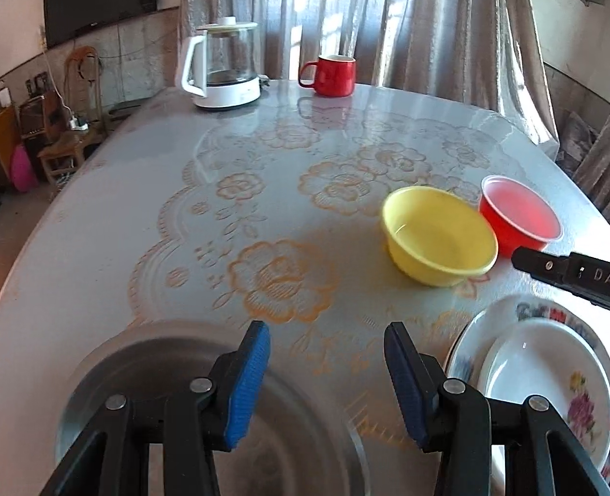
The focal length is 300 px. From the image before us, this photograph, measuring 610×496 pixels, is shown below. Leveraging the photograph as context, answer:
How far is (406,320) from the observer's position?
0.740 ft

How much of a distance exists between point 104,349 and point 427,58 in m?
1.834

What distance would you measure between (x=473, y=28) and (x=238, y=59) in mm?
1499

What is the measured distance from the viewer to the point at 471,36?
113.4cm

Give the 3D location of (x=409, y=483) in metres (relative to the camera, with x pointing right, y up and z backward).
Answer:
(0.064, -0.151, -0.137)

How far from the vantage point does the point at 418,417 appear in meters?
0.068

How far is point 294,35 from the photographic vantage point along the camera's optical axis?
4.447ft

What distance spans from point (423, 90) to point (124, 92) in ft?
6.385

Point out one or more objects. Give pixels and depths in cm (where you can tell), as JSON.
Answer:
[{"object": "steel basin", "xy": [101, 376], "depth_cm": 13.0}, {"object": "larger patterned plate", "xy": [468, 347], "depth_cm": 16.6}, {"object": "small white plate", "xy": [536, 376], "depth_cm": 17.2}, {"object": "red mug", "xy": [333, 73], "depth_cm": 53.7}, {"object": "bench", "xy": [134, 212], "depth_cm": 30.0}, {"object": "glass kettle", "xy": [227, 62]}]

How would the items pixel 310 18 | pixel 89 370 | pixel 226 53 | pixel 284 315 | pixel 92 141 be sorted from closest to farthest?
pixel 89 370, pixel 284 315, pixel 226 53, pixel 310 18, pixel 92 141

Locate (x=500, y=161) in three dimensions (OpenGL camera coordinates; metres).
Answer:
(0.360, 0.163, -0.449)

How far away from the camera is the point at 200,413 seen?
0.222ft

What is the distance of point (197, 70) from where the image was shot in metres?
0.430

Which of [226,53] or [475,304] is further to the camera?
[226,53]

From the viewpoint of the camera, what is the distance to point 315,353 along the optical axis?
0.204 metres

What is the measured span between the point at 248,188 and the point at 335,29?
5.006ft

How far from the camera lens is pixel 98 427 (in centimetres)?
5.4

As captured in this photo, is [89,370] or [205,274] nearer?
[89,370]
